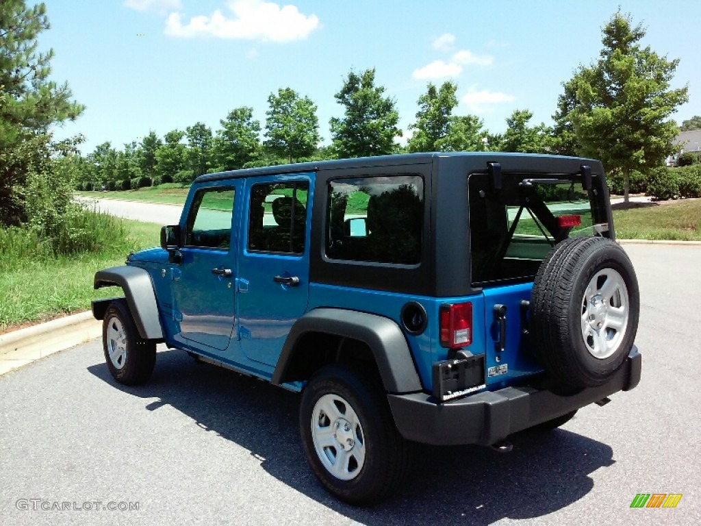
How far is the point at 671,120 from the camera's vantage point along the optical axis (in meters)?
28.6

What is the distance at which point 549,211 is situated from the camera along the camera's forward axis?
11.9 ft

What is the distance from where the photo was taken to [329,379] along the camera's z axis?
3436 mm

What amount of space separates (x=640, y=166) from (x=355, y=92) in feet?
62.7

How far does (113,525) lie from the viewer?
326 centimetres

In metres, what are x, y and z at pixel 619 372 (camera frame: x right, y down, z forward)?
(1.58, 0.64, 3.58)

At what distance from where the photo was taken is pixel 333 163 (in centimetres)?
364

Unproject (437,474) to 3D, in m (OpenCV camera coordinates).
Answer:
(0.54, 1.31, 3.76)

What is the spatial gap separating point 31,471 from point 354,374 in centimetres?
228

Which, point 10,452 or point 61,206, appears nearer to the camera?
point 10,452

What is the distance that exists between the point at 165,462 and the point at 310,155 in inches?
1781

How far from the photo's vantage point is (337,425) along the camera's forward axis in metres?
3.47

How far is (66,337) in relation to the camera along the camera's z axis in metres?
7.45

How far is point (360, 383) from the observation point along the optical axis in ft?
10.7

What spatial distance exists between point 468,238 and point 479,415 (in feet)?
2.85

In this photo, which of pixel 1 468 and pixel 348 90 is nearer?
pixel 1 468

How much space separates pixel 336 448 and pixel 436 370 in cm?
92

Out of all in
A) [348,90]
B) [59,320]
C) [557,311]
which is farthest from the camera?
[348,90]

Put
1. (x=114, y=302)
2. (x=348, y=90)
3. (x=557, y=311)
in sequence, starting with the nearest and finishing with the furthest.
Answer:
(x=557, y=311) < (x=114, y=302) < (x=348, y=90)

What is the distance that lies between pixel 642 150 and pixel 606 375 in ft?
90.9

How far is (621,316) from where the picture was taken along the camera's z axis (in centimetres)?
341

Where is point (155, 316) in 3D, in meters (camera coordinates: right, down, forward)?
(-1.69, 0.47, 5.30)

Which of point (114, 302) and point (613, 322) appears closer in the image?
point (613, 322)
